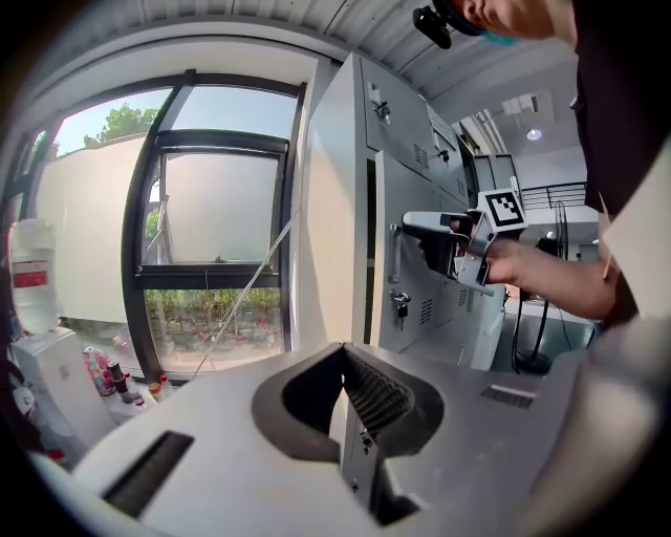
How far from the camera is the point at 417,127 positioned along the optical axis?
1.270ft

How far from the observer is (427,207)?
1.269 feet

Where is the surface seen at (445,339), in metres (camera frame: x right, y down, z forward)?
(0.383, 0.265, 0.480)

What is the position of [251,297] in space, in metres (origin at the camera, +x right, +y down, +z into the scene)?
(-0.565, 0.201, 0.933)

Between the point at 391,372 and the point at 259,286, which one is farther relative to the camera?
the point at 259,286

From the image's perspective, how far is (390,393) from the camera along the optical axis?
0.198 ft

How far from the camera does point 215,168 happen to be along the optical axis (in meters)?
0.767

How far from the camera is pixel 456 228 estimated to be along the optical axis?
0.688 feet

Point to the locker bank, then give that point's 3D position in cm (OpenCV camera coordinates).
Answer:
(408,190), at (16.4, -18.0, 33.8)

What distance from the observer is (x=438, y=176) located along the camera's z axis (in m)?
0.433

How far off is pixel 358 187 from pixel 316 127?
0.493 metres

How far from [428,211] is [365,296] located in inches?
11.73

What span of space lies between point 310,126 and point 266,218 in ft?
1.959

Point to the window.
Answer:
(211,219)

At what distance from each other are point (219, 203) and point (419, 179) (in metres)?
1.079

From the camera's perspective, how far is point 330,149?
0.385 meters

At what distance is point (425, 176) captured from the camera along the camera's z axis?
39.3cm

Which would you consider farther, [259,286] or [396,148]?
[259,286]

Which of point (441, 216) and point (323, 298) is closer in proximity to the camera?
point (441, 216)
